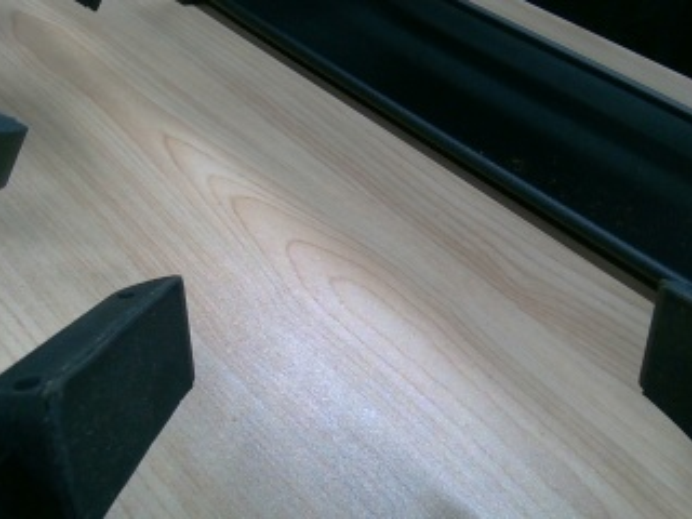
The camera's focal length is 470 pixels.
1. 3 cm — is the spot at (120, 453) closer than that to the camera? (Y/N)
N
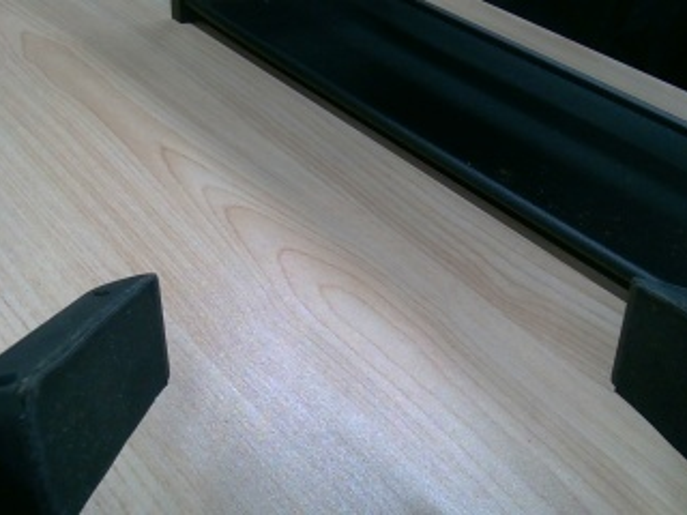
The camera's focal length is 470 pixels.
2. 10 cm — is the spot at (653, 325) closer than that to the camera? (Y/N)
Y
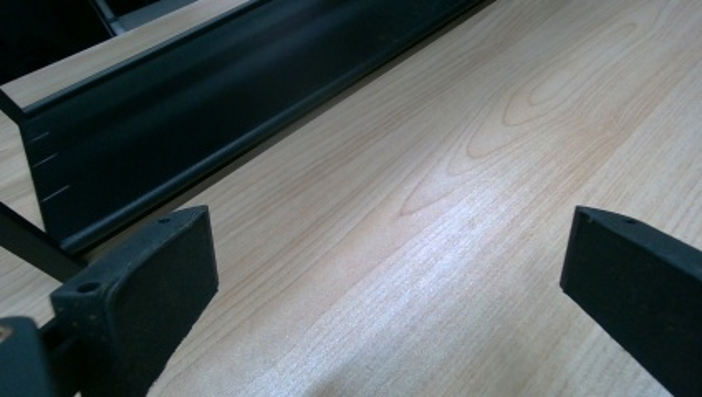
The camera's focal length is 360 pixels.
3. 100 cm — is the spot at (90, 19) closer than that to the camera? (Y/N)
N
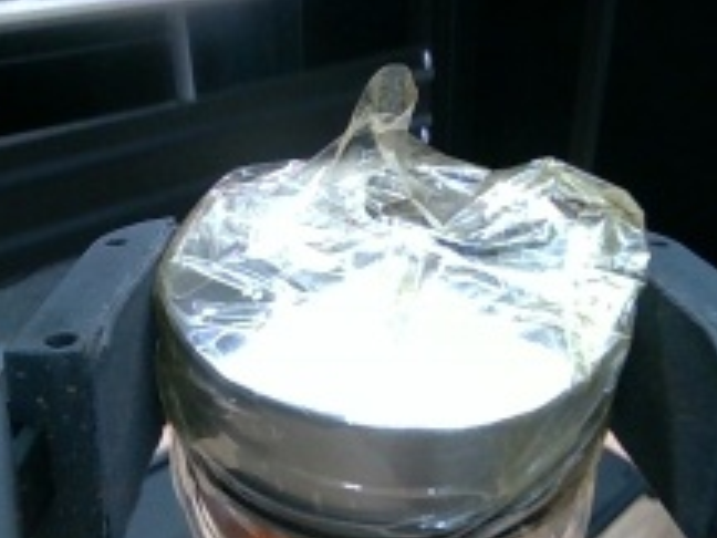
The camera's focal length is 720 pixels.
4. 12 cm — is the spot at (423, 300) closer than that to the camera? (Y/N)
Y
